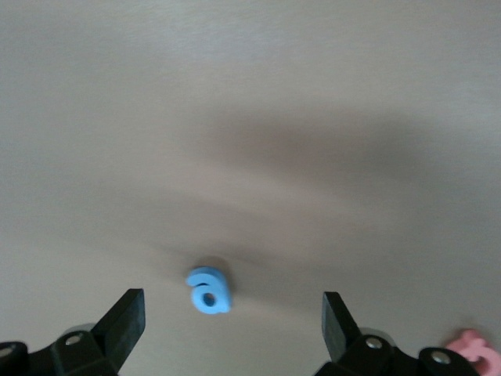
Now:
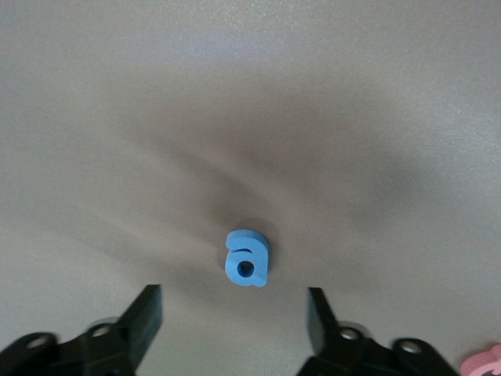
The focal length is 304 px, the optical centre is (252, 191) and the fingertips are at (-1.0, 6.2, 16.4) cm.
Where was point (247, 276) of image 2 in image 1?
[212, 305]
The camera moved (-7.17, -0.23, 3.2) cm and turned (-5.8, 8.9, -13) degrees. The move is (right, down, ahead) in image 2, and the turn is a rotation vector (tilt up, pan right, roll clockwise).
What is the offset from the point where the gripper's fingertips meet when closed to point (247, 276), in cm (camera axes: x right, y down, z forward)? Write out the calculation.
Match in image 1: (212, 305)
Lens distortion: small
With the camera's turn undone = (212, 305) rotated by (5.8, -8.9, 13) degrees = (143, 258)
Disparity in x = 143 − 247 = -104 px
Pixels from centre = 143 − 252 = -109 px
Depth = (focal length × move right − pixels from centre × move ahead) / disparity = (304 × (-7.17) − (-109) × 3.2) / (-104) = (-2179.68 − (-348.8)) / (-104) = -1830.88 / (-104) = 17.6 cm
Right of the camera = (x − centre x) × depth / focal length = (247 − 252) × 17.6 / 304 = -0.3 cm
Down from the camera = (y − centre y) × depth / focal length = (276 − 191) × 17.6 / 304 = 4.9 cm
From the fingertips = (right, down, depth) − fingertips = (-0.3, 4.9, 17.6) − (-1.0, 6.2, 16.4) = (0.7, -1.3, 1.2) cm
Between the fingers? maybe
